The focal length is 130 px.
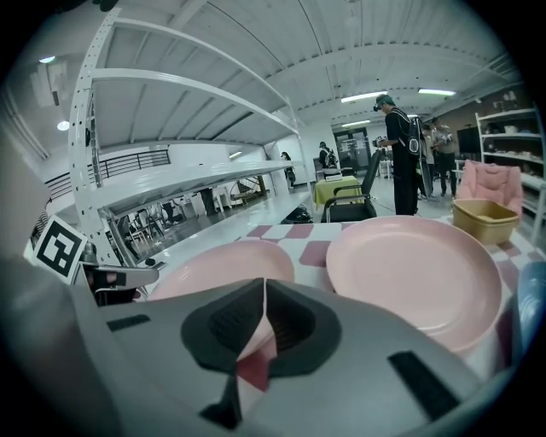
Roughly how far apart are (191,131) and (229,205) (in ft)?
10.984

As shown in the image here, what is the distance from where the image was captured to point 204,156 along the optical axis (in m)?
3.892

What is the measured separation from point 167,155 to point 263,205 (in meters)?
6.265

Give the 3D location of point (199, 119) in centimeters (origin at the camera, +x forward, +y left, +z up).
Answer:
(68.5, 44.5, 66.1)

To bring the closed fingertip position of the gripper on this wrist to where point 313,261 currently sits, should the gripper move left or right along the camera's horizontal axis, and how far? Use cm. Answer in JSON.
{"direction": "right", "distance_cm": 9.1}

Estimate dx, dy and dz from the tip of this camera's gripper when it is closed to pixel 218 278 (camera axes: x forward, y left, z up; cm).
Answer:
(12.6, 8.5, -6.6)

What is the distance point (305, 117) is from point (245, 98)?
398.1 cm

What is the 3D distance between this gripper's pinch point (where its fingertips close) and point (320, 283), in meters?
0.109

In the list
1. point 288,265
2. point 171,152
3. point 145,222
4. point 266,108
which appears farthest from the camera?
point 171,152

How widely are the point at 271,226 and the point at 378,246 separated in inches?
11.82

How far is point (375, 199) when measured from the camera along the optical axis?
2333mm

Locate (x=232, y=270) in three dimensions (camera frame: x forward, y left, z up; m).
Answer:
(0.248, 0.067, -0.106)

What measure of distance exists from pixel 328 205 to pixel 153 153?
704.2cm

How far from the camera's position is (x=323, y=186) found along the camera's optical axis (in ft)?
6.075

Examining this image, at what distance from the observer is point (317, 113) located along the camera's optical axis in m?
3.552

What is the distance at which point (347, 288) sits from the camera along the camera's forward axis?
0.388 feet

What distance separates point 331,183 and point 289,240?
1846mm

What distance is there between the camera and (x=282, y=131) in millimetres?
1321

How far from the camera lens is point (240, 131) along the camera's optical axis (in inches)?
41.70

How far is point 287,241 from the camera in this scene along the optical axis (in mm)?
306

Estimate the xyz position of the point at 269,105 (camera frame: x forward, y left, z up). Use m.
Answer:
(1.305, -0.046, 1.408)

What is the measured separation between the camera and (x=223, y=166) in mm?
514

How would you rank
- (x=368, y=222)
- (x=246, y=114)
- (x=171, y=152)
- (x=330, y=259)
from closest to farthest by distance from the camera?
(x=330, y=259) < (x=368, y=222) < (x=246, y=114) < (x=171, y=152)

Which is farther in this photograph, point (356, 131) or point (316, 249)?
point (356, 131)

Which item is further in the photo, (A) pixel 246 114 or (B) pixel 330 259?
(A) pixel 246 114

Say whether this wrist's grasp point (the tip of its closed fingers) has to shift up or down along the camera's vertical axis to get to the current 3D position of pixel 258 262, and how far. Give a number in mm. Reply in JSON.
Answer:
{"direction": "down", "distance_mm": 35}

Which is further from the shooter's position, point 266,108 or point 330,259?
point 266,108
